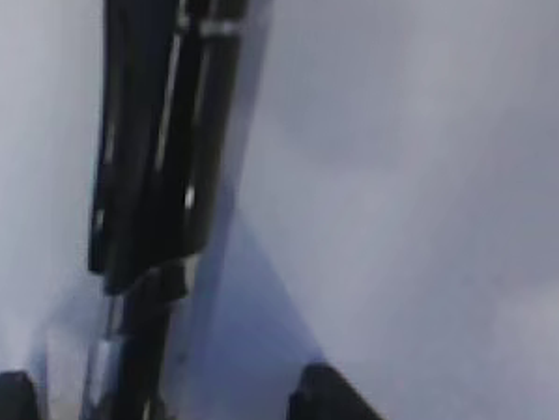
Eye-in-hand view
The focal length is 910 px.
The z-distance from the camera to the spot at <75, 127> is 10.8 centimeters.
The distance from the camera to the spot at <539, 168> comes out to 11.0 centimeters.
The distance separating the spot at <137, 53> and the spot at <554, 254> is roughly 5.5 centimeters.
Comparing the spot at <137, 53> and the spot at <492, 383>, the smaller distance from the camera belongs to the spot at <137, 53>.
